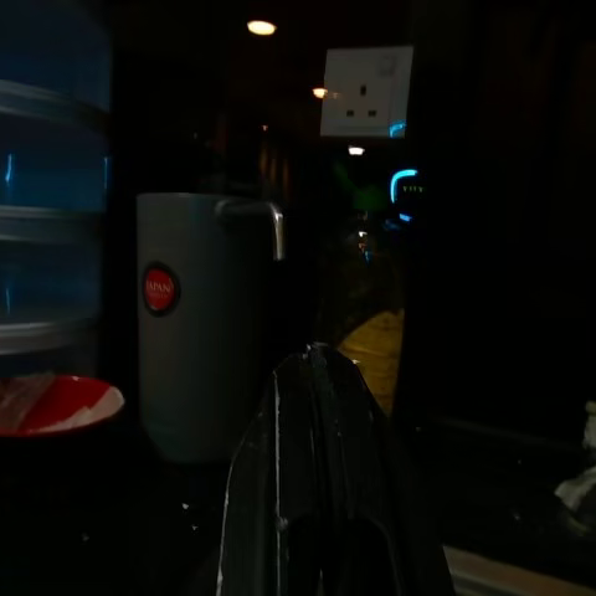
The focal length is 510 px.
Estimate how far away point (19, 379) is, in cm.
45.6
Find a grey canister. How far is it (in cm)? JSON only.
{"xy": [209, 247], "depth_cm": 43.3}
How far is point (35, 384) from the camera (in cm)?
46.4
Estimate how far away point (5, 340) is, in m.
0.441
